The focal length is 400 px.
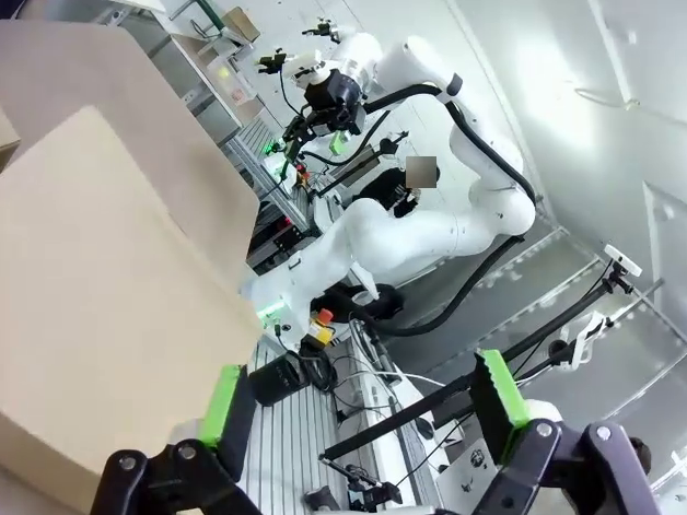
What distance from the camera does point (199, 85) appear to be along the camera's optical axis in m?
1.58

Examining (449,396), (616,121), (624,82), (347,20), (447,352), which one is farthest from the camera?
(447,352)

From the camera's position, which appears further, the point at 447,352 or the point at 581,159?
the point at 447,352

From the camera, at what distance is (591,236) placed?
3.48 meters

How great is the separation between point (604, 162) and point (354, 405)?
2.88m

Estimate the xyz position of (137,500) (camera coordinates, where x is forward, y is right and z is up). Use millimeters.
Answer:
(74, -50, -59)

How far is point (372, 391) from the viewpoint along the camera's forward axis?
3.380 feet

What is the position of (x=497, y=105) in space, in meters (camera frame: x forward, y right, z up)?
(3.694, 1.587, 1.576)

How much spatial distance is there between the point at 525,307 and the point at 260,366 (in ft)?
11.07

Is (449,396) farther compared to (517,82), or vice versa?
(517,82)

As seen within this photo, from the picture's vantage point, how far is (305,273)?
0.90 metres

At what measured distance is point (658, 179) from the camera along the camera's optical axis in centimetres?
212.8

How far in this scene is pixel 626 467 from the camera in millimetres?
67

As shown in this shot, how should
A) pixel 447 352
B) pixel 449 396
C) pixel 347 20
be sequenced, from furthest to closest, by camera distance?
pixel 447 352
pixel 347 20
pixel 449 396

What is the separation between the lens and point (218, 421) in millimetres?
102

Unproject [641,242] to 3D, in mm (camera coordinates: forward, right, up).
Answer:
(2695, 2525, 142)

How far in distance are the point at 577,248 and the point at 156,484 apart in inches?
174.28

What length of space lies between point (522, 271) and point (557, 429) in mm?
4218

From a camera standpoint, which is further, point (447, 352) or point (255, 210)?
point (447, 352)

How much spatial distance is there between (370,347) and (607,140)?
2555 mm

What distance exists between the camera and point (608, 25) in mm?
1703

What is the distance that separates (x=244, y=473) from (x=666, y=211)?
3073mm

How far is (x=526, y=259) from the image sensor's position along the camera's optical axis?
156.15 inches
